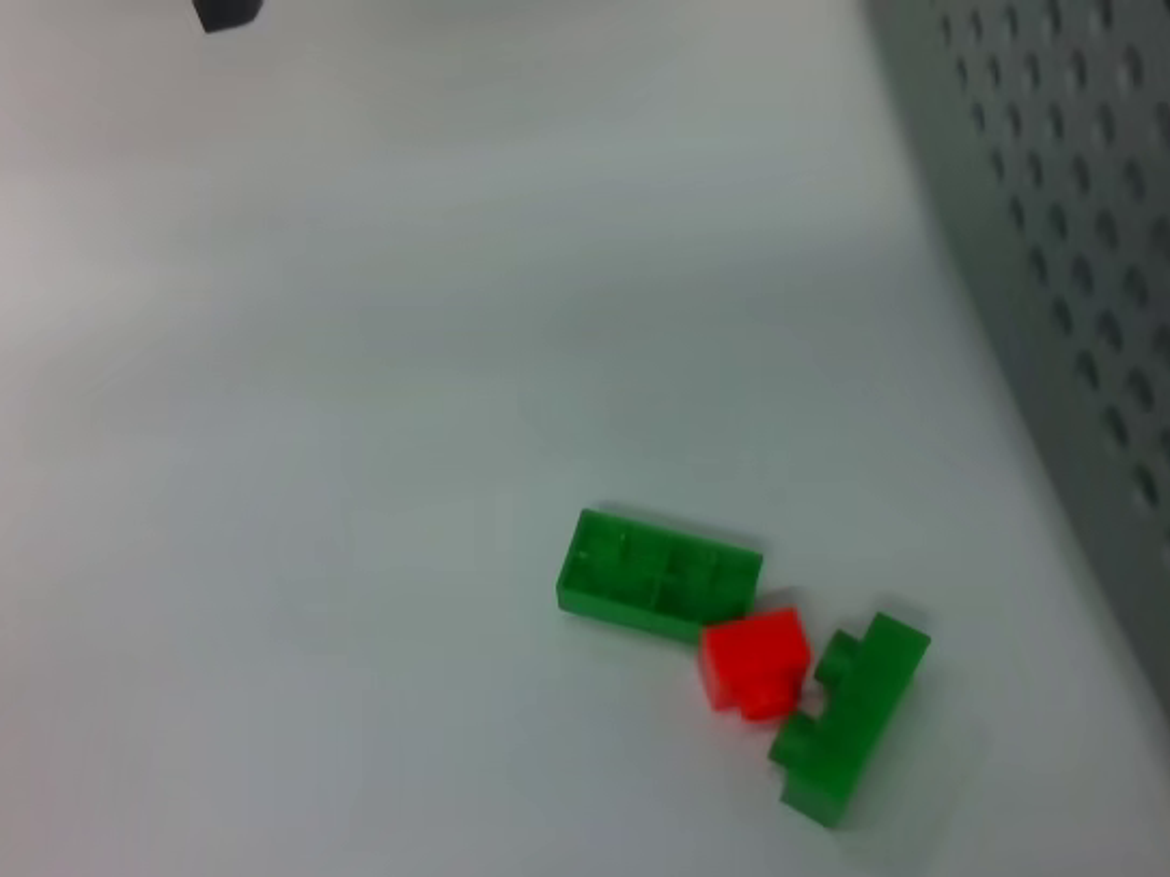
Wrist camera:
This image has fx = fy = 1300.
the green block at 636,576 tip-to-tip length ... 31 mm.
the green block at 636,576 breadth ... 17 mm.
